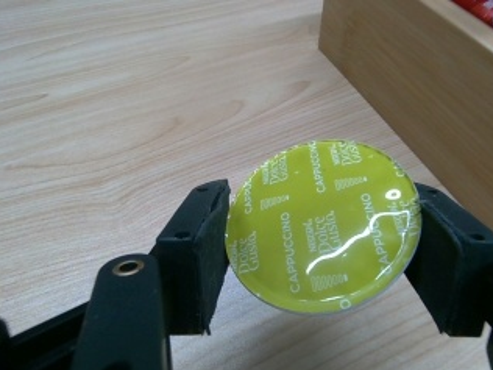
- Grasp planning: width of the yellow-lidded pod? [inches] Answer in JSON.
- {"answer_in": 1.8}
- The yellow-lidded pod is how far from the camera? [inches] Answer in JSON.
- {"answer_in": 3.0}
